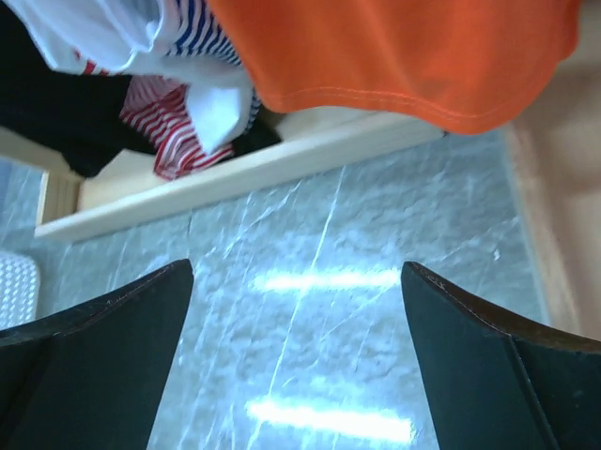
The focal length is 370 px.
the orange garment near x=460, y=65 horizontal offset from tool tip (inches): right 2.9
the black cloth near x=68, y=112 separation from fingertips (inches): 13.7
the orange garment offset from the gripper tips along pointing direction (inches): 3.1
